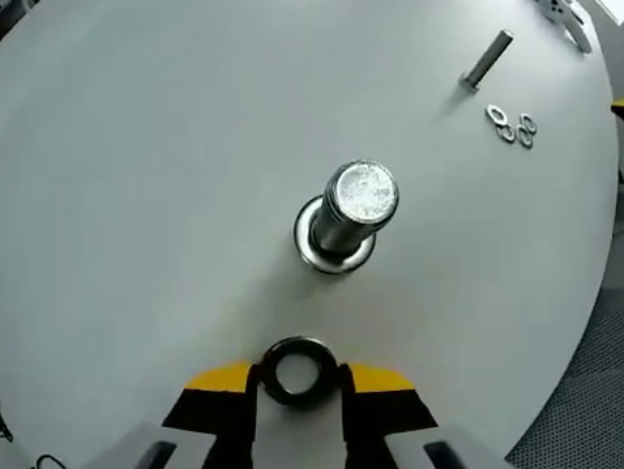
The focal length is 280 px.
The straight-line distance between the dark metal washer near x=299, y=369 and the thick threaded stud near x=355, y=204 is 9.1 centimetres.
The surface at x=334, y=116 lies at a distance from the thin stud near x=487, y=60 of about 11.8 centimetres.
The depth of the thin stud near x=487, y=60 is 13.0 centimetres.
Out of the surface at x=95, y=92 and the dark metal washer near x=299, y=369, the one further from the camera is the surface at x=95, y=92.
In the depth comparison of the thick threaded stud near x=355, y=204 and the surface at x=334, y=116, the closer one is the thick threaded stud near x=355, y=204.
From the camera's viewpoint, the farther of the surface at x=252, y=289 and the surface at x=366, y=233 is the surface at x=252, y=289.
